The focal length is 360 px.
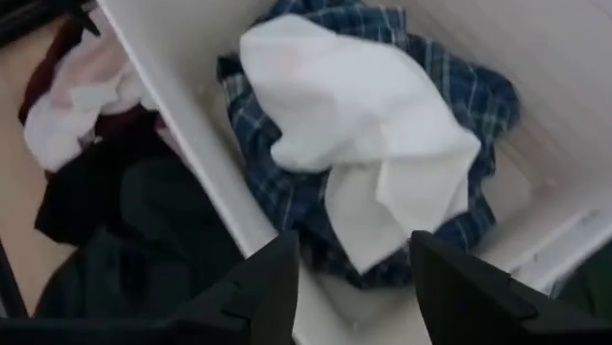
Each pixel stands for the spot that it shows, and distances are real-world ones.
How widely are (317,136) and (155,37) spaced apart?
17.8 cm

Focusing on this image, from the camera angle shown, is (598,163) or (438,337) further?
(598,163)

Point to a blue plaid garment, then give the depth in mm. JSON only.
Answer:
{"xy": [467, 86], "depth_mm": 342}

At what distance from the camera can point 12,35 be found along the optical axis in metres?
0.546

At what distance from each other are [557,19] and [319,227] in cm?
27.3

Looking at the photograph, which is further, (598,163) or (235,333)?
(598,163)

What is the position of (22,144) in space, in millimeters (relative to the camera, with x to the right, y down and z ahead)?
(-378, -37, 487)

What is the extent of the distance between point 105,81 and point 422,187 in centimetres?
45.0

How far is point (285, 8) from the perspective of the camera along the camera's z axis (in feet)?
1.194

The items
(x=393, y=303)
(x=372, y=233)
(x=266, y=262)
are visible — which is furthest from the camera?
(x=393, y=303)

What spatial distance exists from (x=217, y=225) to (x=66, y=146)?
0.237m

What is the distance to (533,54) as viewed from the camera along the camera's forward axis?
33.7 cm

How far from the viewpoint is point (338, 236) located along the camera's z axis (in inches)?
12.24

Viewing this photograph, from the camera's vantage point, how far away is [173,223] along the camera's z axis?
338 mm

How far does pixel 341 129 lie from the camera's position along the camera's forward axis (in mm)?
296

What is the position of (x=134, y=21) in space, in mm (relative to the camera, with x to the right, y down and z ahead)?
(-139, -122, 296)

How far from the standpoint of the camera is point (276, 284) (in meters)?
0.074

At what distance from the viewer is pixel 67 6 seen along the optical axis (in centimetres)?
36.4

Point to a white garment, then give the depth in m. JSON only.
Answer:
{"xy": [350, 125], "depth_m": 0.294}
